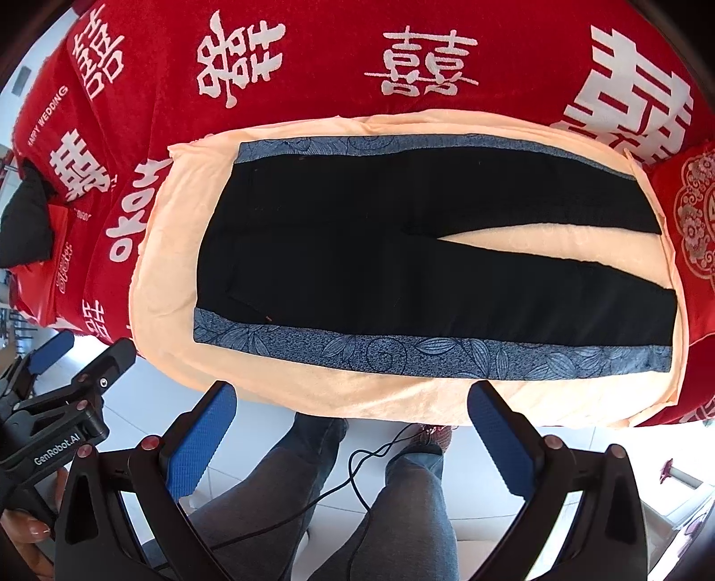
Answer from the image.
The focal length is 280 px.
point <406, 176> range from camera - 0.35 m
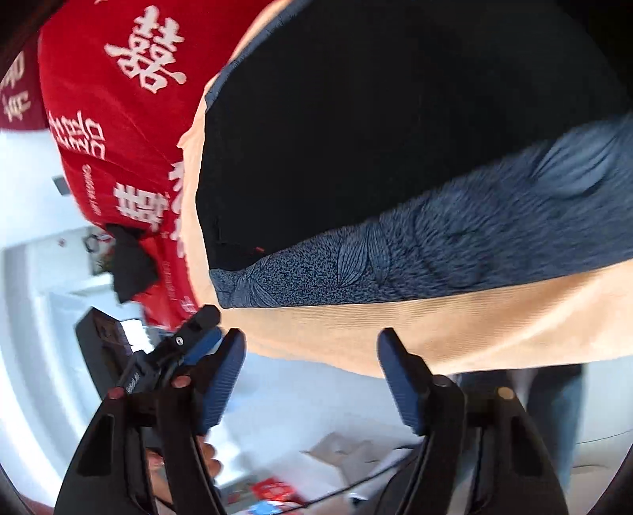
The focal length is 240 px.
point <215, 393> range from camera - 0.07 m
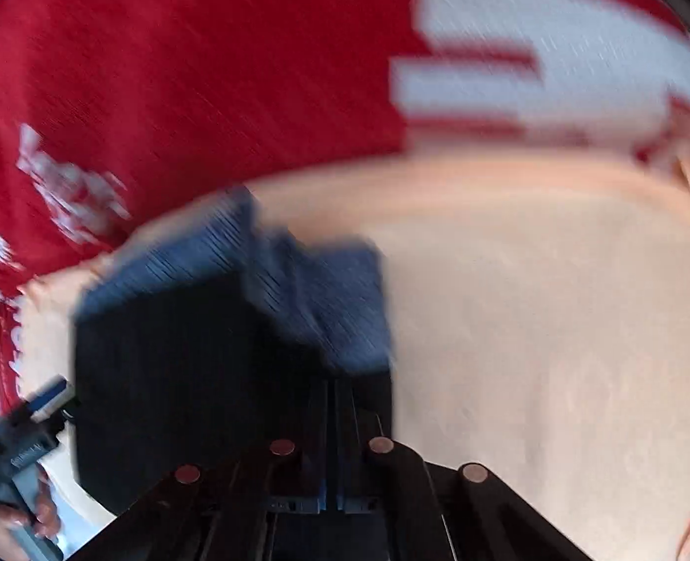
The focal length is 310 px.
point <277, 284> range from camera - 0.12 m
